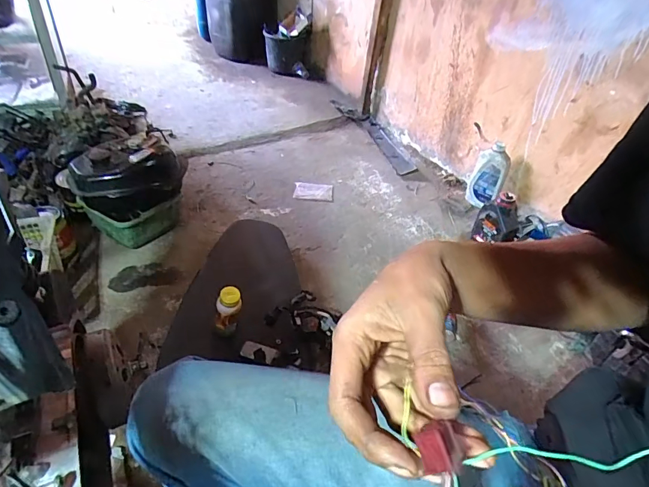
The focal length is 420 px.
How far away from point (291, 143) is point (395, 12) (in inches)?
25.48

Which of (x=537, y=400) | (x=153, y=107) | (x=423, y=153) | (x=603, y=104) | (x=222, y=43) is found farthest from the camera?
(x=222, y=43)

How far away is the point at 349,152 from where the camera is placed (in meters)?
1.741

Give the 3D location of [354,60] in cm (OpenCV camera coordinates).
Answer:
(14.2, -86.0, 196.4)

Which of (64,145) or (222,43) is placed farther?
(222,43)

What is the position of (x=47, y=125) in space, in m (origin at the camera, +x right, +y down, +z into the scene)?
(-0.904, -0.386, 1.364)

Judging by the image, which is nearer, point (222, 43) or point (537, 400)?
point (537, 400)

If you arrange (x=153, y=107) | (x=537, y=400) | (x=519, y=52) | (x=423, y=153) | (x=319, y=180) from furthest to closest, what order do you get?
(x=153, y=107) → (x=423, y=153) → (x=319, y=180) → (x=519, y=52) → (x=537, y=400)

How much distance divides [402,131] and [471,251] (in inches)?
64.47

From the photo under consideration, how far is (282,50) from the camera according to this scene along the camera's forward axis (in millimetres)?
2187

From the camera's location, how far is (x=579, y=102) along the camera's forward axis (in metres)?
1.151

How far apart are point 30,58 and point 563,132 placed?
203.2 centimetres

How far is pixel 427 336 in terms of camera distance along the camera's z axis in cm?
24.2

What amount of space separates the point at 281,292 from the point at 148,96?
55.84 inches

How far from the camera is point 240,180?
1.608 metres

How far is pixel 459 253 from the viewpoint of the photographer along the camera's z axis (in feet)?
1.082

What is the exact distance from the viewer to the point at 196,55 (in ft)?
8.409

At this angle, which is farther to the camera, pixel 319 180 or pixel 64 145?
pixel 319 180

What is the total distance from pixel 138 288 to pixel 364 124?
1251 millimetres

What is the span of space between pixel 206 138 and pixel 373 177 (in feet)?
2.465

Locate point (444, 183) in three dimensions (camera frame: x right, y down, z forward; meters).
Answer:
(0.464, -0.234, 1.624)

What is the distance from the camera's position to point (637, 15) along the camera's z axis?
0.979m

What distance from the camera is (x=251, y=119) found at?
6.401ft
